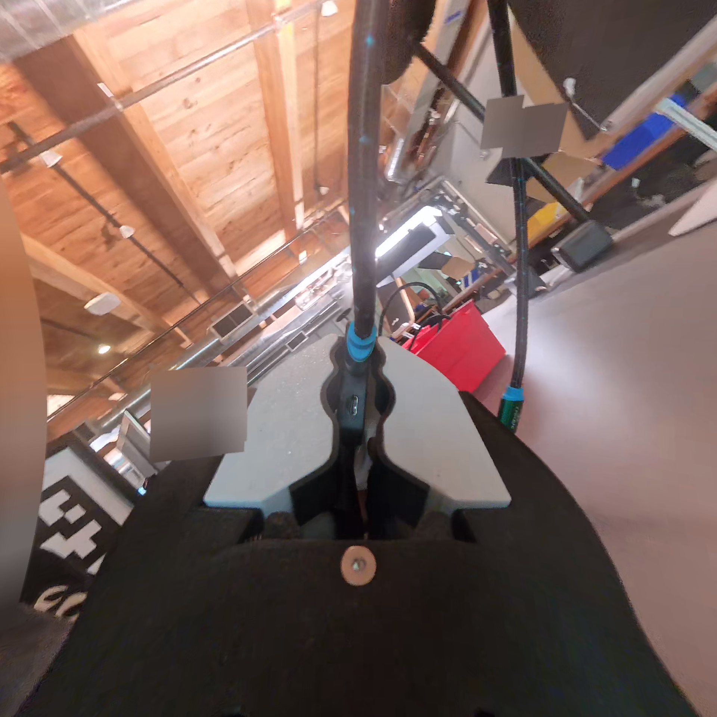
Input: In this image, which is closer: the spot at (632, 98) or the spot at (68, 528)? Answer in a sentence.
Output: Between the spot at (632, 98) and the spot at (68, 528), the one closer to the camera is the spot at (632, 98).
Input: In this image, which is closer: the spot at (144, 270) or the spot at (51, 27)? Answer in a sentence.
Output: Between the spot at (144, 270) and the spot at (51, 27), the one closer to the camera is the spot at (51, 27).
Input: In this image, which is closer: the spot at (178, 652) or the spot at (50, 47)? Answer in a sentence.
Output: Between the spot at (178, 652) and the spot at (50, 47), the one closer to the camera is the spot at (178, 652).
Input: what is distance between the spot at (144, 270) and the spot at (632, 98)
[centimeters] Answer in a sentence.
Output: Taking depth into account, the spot at (144, 270) and the spot at (632, 98) are 434.7 centimetres apart.
